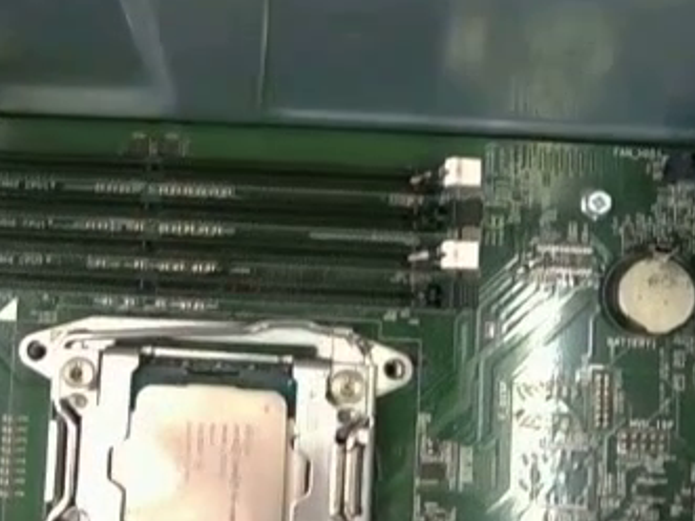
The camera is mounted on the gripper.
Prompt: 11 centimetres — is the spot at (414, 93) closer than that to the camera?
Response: No.

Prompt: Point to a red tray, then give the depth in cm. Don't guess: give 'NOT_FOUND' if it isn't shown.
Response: NOT_FOUND

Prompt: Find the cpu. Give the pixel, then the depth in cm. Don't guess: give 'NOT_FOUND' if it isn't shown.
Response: (211, 469), 20.5 centimetres

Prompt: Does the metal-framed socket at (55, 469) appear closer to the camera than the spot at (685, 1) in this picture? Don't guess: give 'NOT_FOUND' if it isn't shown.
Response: No.

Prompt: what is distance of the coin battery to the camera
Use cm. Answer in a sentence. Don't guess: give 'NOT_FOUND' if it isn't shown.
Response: It's 22.7 centimetres away.

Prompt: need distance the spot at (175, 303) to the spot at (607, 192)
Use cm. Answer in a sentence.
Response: It's about 11.9 centimetres.

